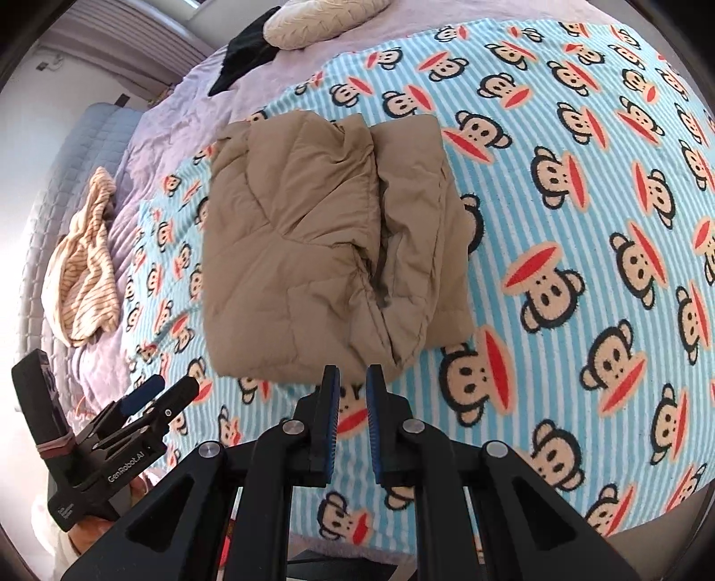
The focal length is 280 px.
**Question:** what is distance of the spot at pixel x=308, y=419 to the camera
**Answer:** The distance between the lens and the spot at pixel x=308, y=419 is 0.086 m.

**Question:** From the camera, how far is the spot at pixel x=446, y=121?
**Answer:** The estimated depth of the spot at pixel x=446, y=121 from the camera is 0.276 m.

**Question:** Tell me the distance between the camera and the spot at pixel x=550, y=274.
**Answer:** The estimated depth of the spot at pixel x=550, y=274 from the camera is 0.206 m.

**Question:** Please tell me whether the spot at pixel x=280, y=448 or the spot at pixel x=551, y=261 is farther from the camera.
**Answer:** Of the pair the spot at pixel x=280, y=448 and the spot at pixel x=551, y=261, the one farther out is the spot at pixel x=551, y=261.

